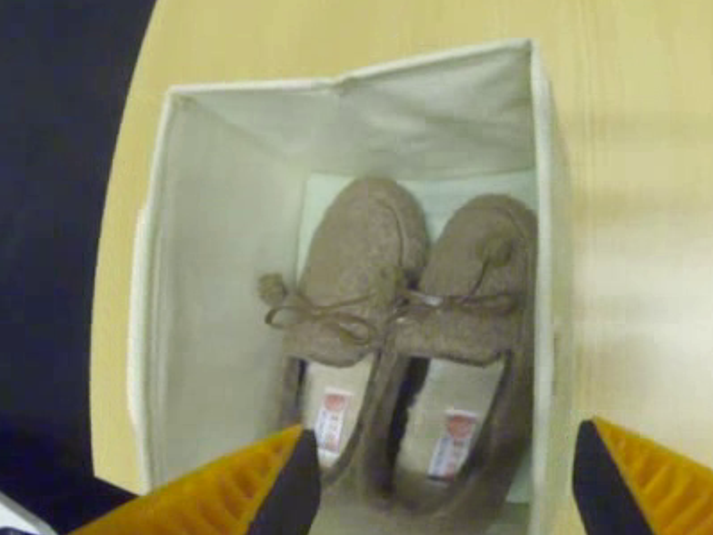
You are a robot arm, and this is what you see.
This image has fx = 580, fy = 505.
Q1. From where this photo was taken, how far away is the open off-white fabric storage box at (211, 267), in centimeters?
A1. 32.7cm

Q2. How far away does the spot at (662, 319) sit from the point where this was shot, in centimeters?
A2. 32.4cm

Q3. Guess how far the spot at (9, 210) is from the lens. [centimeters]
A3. 82.9cm

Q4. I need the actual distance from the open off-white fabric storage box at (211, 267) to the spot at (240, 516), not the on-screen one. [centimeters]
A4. 23.0cm

